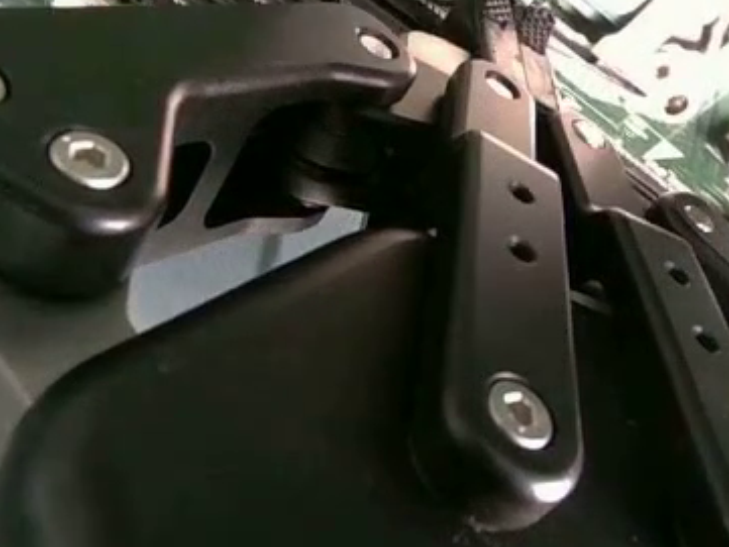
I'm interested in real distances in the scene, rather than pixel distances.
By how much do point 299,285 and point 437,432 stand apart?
2.2 cm

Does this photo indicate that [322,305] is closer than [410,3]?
Yes

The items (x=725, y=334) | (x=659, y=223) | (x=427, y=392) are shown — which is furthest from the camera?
(x=659, y=223)

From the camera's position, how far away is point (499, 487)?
0.07m

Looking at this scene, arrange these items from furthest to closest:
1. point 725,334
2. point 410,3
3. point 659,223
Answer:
point 410,3 → point 659,223 → point 725,334

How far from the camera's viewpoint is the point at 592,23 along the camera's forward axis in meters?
0.15

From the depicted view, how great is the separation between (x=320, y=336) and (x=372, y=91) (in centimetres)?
4.8

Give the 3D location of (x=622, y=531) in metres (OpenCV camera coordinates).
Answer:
(0.024, 0.024, 0.075)

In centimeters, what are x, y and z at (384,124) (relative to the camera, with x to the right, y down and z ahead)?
(0.3, -2.2, 11.7)

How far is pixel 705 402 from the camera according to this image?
82mm

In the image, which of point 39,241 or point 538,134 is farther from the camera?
point 538,134

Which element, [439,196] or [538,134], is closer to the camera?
[439,196]

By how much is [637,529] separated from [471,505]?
0.75 inches

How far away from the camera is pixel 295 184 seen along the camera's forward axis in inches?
4.61

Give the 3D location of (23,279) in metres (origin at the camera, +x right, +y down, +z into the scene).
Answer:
(-0.032, 0.000, 0.077)

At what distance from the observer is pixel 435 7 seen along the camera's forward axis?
15.1 cm

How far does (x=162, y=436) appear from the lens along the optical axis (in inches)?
2.49

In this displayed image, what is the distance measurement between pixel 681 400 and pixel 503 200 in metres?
0.03

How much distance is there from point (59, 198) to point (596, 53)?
110 millimetres

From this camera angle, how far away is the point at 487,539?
0.223 ft

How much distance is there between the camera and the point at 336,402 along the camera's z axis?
0.07m

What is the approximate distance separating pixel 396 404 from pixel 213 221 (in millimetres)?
46

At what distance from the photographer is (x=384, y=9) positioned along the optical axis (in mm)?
151
